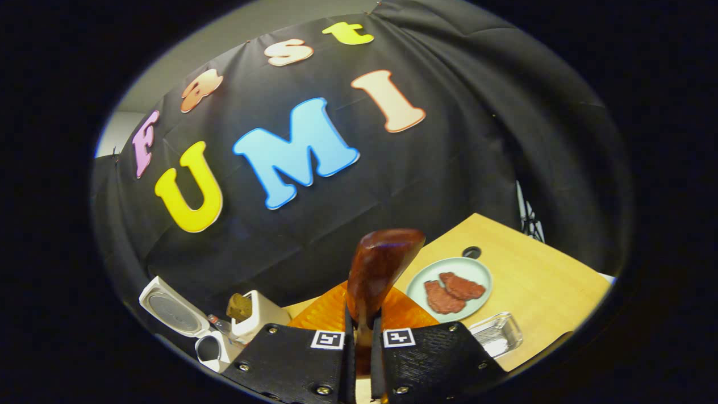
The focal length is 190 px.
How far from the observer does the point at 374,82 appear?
538mm

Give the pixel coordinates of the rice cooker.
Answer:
(215, 349)

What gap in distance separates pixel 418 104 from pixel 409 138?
0.173 meters

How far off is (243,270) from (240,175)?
0.384m

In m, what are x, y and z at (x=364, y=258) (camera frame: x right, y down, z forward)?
(0.002, 0.026, 0.071)

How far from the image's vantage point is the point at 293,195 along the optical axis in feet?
1.794

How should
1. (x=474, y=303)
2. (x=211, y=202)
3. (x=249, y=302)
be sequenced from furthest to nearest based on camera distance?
1. (x=211, y=202)
2. (x=249, y=302)
3. (x=474, y=303)

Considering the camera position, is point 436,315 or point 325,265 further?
point 325,265

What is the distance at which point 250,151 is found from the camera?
1.636 feet

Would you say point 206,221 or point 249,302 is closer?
point 249,302

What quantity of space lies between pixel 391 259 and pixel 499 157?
2.493 ft

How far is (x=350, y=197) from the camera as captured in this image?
576 mm

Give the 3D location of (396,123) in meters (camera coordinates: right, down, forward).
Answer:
(0.129, -0.306, 0.567)

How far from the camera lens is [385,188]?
588mm

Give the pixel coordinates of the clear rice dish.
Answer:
(496, 336)

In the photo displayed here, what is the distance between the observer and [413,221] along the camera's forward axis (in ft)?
2.010

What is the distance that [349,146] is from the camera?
55.8 cm

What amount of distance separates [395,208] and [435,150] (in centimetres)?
27.9

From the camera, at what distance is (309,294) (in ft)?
1.939

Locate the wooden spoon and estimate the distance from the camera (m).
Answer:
[378,269], 0.072 m
